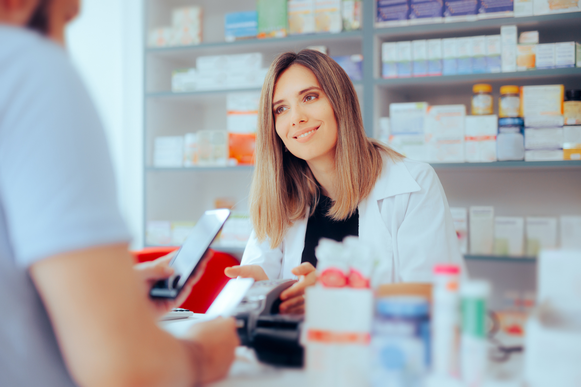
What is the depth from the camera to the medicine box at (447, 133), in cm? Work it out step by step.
Opposite edges: (445, 105), (445, 162)
Actual size parallel to the image plane ≈ 27.8 cm
Size in pixels = 162 − 105 = 57 px
Focal length ≈ 470 px
Depth = focal length × actual size ÷ size in pixels = 470 × 27.8 ÷ 57 = 229.2 cm
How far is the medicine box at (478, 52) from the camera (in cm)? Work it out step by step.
Opposite edges: (478, 35), (479, 73)
Actual size parallel to the image plane ≈ 17.8 cm
Size in pixels = √((479 − 478)² + (73 − 35)²) = 38 px
Depth = focal length × actual size ÷ size in pixels = 470 × 17.8 ÷ 38 = 220.2 cm
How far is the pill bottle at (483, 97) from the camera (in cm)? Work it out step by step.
Opposite edges: (482, 83), (482, 114)
Actual size parallel to the image plane ≈ 14.9 cm
Size in pixels = 114 − 83 = 31 px
Depth = focal length × actual size ÷ size in pixels = 470 × 14.9 ÷ 31 = 225.9 cm
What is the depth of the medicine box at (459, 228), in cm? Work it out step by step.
Opposite edges: (455, 207), (466, 253)
Actual size parallel to the image plane ≈ 23.2 cm
Size in pixels = √((466 − 455)² + (253 − 207)²) = 47 px
Depth = focal length × actual size ÷ size in pixels = 470 × 23.2 ÷ 47 = 232.0 cm
